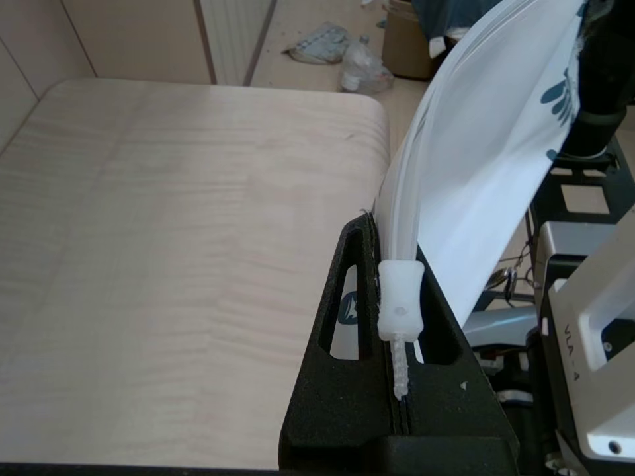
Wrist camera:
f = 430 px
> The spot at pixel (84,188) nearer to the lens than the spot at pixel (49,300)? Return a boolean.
False
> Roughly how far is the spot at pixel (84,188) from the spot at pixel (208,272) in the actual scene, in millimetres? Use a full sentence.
The spot at pixel (84,188) and the spot at pixel (208,272) are 145 millimetres apart.
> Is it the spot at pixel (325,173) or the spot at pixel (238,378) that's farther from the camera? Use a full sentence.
Of the spot at pixel (325,173) and the spot at pixel (238,378), the one sitting further away is the spot at pixel (325,173).
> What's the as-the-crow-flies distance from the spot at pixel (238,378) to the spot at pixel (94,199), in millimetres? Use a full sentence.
A straight line from the spot at pixel (238,378) to the spot at pixel (94,199) would be 205 millimetres long.
